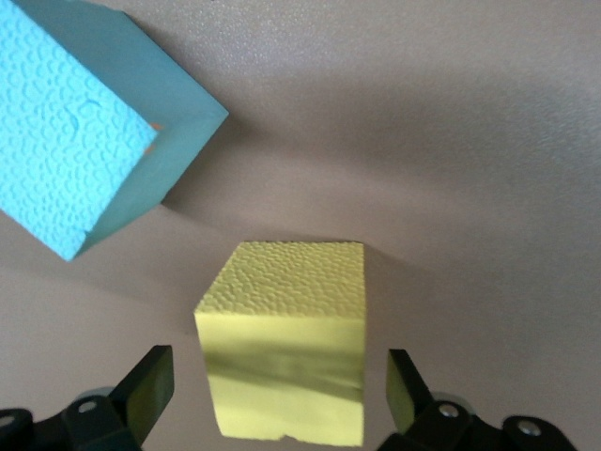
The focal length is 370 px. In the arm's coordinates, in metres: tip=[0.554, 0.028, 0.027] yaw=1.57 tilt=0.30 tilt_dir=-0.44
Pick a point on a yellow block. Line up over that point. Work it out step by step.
Yellow block: at (286, 353)
Spot straight below the gripper: (280, 367)
Offset right in the image: about 0.008 m
Offset up in the image: about 0.030 m
Image right, in the arm's axes = (cos(yaw), sin(yaw)) = (cos(1.57), sin(1.57)) = (0.001, 1.000)
Image up, in the arm's axes = (-sin(yaw), cos(yaw)) = (-1.000, 0.001)
Move = offset right * image right + offset up * image up = 0.008 * (0.001, 1.000) + 0.030 * (-1.000, 0.001) = (-0.030, 0.008) m
Goal = tip + move = (0.554, 0.028) + (-0.030, 0.008) = (0.524, 0.036) m
Distance to move = sqrt((-0.030)^2 + 0.008^2) = 0.031 m
Lined up before the move (within 0.02 m)? 0.031 >= 0.02, so no
